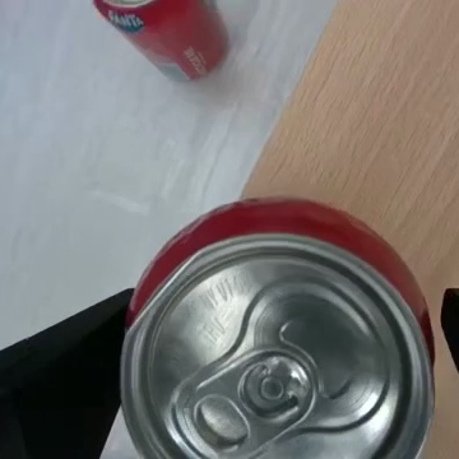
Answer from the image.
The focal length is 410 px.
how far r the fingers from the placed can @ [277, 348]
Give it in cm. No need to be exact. 4 cm.
